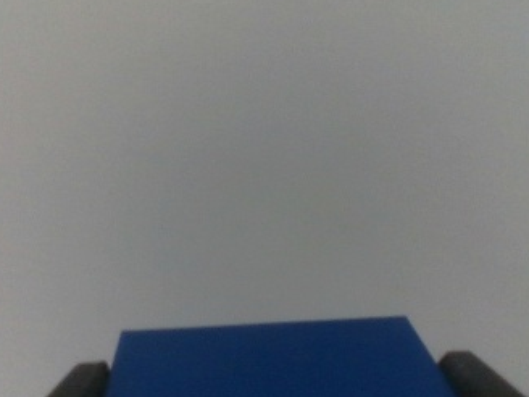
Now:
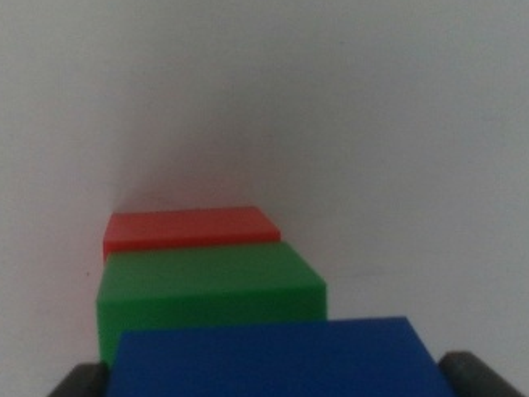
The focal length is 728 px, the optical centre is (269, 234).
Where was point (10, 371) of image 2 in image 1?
out of view
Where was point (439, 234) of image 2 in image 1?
out of view
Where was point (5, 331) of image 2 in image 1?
out of view
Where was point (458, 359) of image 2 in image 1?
on the gripper
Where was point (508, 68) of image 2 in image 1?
out of view
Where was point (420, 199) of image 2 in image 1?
out of view
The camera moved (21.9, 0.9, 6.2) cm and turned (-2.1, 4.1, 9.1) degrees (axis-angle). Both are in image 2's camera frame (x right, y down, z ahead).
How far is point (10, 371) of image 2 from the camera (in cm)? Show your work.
Match in image 1: out of view, so can't triangulate
Depth by eye ≈ 24.0 cm
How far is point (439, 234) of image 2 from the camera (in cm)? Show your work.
Match in image 1: out of view, so can't triangulate
Depth by eye ≈ 25.9 cm
